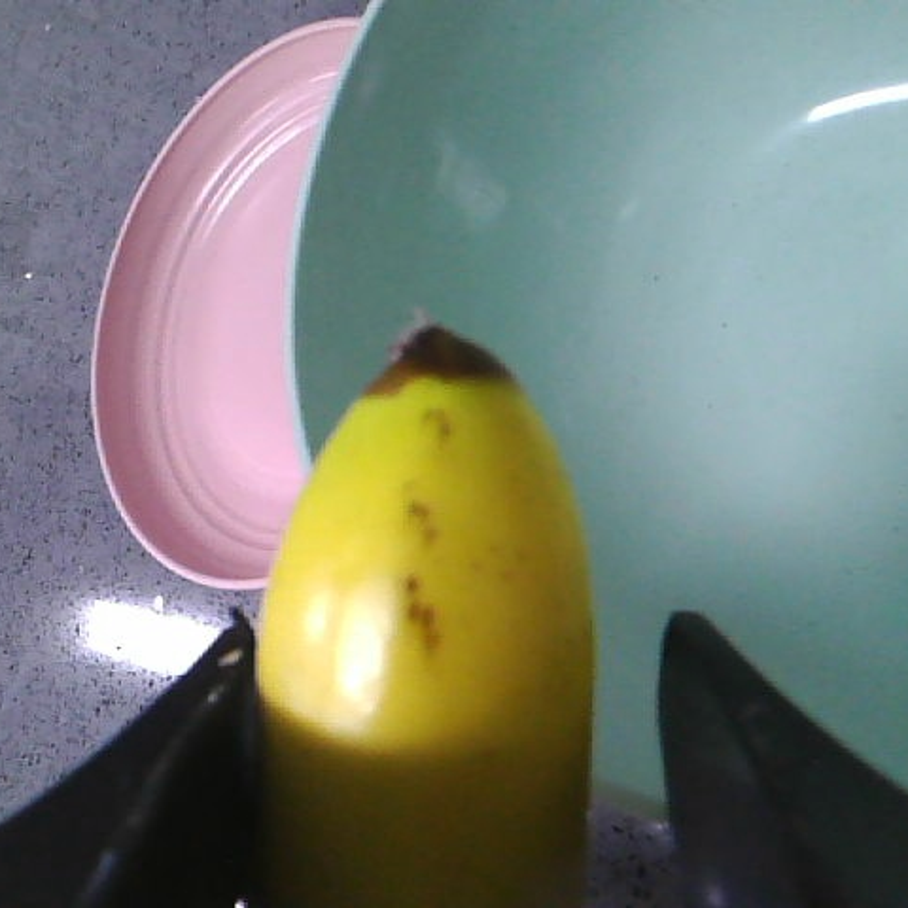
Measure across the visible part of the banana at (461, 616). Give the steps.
Actual span ≈ 3.5 cm
Opposite edges: (263, 616), (591, 616)
Apparent span = 591 - 263 = 328 px
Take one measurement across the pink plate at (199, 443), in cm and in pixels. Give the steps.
Actual span ≈ 19.2 cm
Opposite edges: (179, 573), (240, 63)
Apparent span = √((240 - 179)² + (573 - 63)²) = 514 px
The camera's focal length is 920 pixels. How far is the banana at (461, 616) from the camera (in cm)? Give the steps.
Distance from the camera = focal length · actual span / apparent span = 920 · 3.5 / 328 = 9.8 cm
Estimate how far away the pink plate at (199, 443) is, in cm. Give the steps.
Distance from the camera = focal length · actual span / apparent span = 920 · 19.2 / 514 = 34.4 cm
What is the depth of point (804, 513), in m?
0.213
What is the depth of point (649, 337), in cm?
24.4
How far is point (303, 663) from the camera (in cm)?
9.5
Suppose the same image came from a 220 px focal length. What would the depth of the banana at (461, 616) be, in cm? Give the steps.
Distance from the camera = focal length · actual span / apparent span = 220 · 3.5 / 328 = 2.3 cm
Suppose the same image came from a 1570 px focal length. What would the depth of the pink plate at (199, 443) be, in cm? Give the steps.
Distance from the camera = focal length · actual span / apparent span = 1570 · 19.2 / 514 = 58.6 cm
